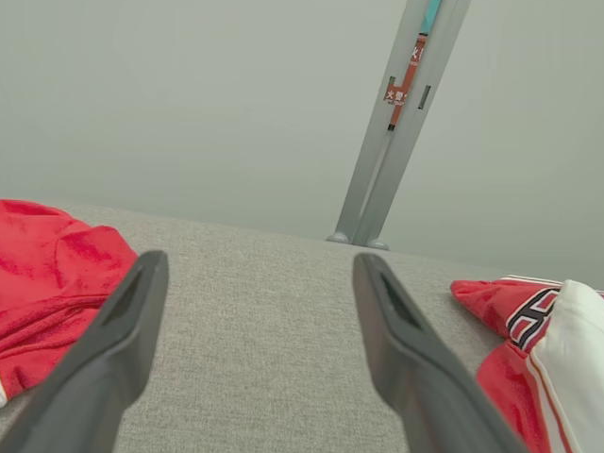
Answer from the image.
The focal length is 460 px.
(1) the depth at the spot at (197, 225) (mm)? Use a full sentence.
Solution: From the viewpoint of this photo, the spot at (197, 225) is 439 millimetres away.
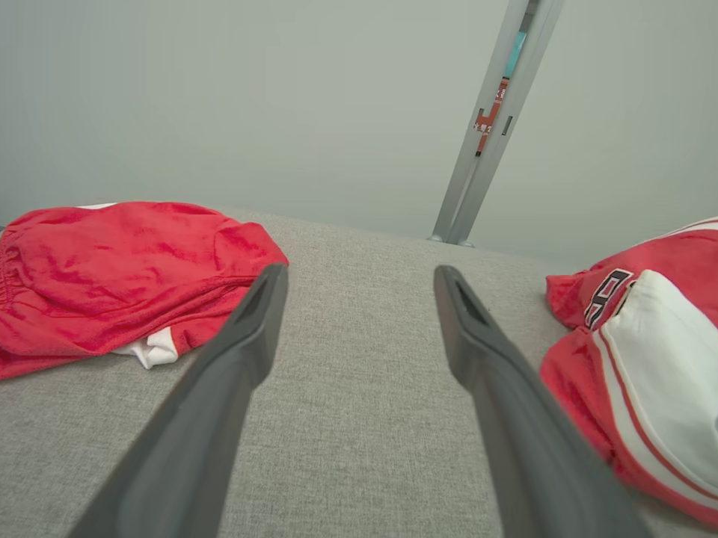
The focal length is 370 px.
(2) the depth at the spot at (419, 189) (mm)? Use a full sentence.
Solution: From the viewpoint of this photo, the spot at (419, 189) is 725 millimetres away.
